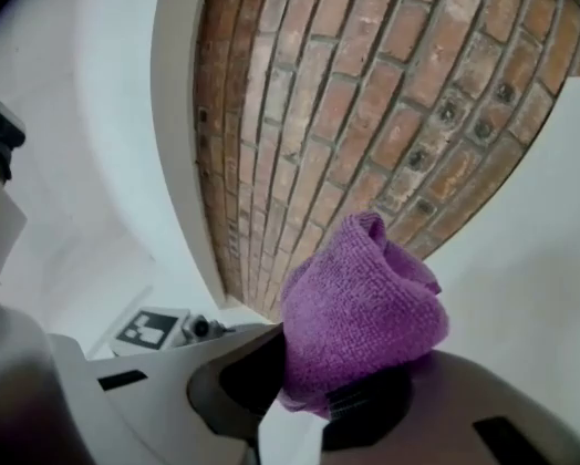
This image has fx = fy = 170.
In terms of distance to the camera, between the spot at pixel (306, 192) and the spot at pixel (234, 174) the larger belongs to the spot at pixel (234, 174).
In terms of distance to the camera, between the spot at pixel (235, 268) and the spot at pixel (449, 184) the larger belongs to the spot at pixel (235, 268).
The real-world distance between the spot at pixel (449, 184) and the spot at pixel (235, 268) is approximately 91.7cm.
The estimated distance from the spot at pixel (306, 192) to the spot at pixel (235, 130) is 23.9cm.
